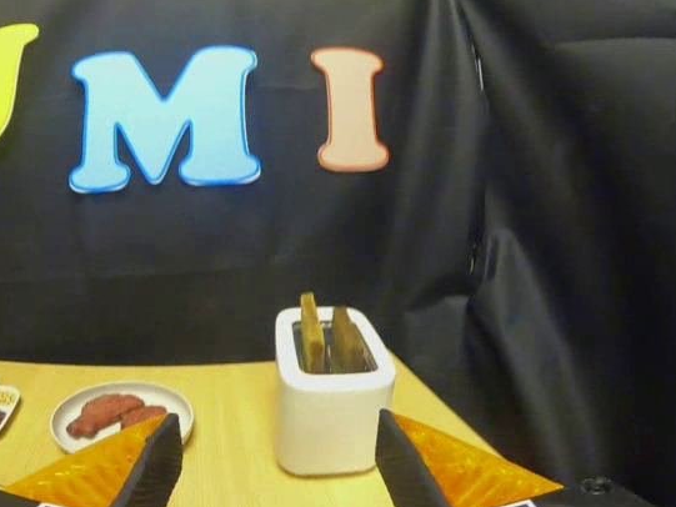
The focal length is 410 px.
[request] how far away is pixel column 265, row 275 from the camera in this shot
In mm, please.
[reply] 811 millimetres
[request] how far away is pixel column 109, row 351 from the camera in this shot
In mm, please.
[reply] 699 millimetres
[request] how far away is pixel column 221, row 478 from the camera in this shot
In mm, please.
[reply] 382 millimetres
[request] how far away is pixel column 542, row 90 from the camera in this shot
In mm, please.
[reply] 773 millimetres
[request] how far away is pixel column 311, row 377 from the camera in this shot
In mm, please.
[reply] 370 millimetres
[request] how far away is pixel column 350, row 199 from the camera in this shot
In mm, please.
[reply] 865 millimetres
